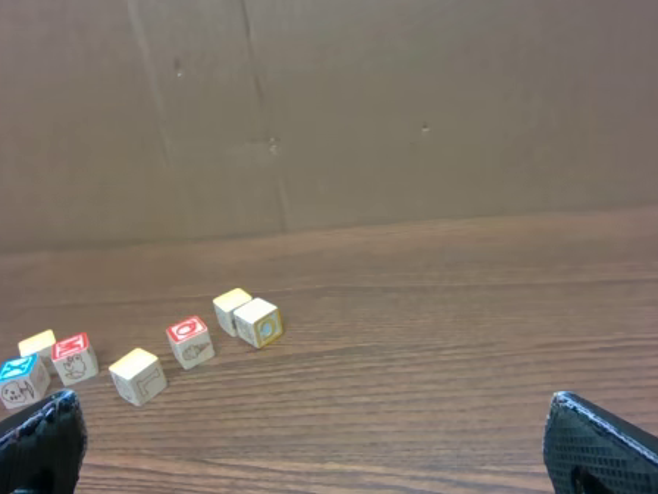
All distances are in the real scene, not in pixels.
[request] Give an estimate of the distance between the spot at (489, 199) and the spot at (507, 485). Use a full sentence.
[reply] Going straight from the spot at (489, 199) to the spot at (507, 485) covers 15.2 inches.
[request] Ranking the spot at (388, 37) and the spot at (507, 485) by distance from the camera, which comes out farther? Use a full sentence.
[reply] Between the spot at (388, 37) and the spot at (507, 485), the one lying at greater depth is the spot at (388, 37).
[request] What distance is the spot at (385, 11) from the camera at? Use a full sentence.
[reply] The spot at (385, 11) has a depth from the camera of 20.4 inches.
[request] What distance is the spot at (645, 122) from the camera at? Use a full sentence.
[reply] The estimated depth of the spot at (645, 122) from the camera is 20.8 inches.
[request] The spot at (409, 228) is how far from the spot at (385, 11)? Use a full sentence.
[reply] A straight line from the spot at (385, 11) to the spot at (409, 228) would be 9.9 inches long.
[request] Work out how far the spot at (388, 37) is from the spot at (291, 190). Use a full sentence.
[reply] The direct distance between the spot at (388, 37) and the spot at (291, 190) works out to 8.7 inches.
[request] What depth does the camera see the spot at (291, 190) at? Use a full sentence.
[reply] The z-distance from the camera to the spot at (291, 190) is 24.8 inches.
